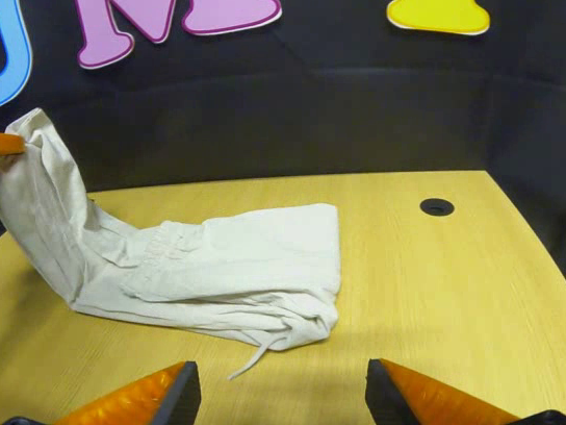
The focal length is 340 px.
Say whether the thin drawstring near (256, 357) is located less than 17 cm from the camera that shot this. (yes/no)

no

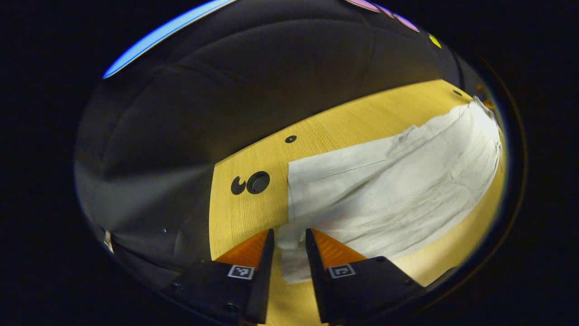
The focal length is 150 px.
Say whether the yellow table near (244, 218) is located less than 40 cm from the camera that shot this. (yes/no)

yes

